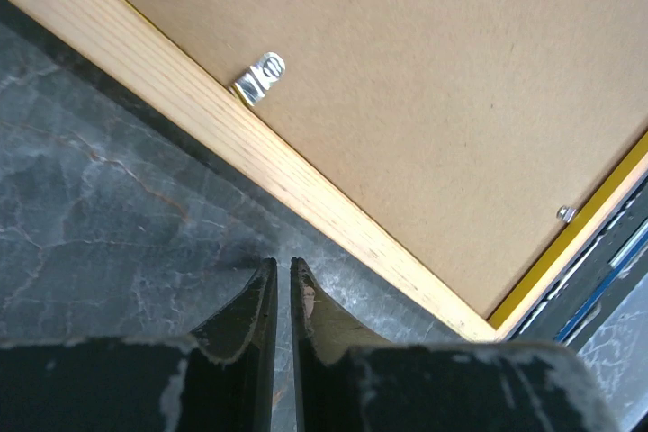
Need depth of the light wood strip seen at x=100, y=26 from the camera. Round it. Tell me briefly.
Looks like 8 centimetres.
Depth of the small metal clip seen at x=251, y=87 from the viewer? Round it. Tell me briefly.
Close to 11 centimetres.
